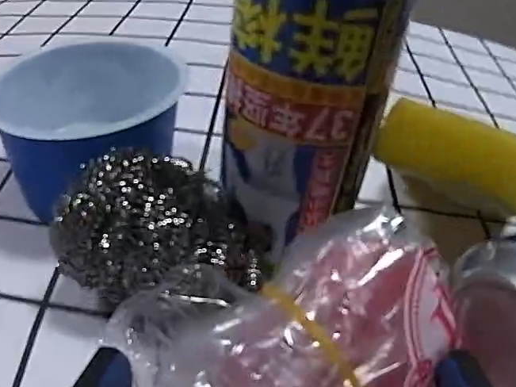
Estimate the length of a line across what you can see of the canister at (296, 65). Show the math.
Real span ≈ 4.8 cm
Edge pixels: (229, 48), (389, 90)
Span in pixels = √((389 - 229)² + (90 - 48)²) = 165 px
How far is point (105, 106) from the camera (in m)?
0.220
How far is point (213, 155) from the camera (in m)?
0.234
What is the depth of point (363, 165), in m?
0.157
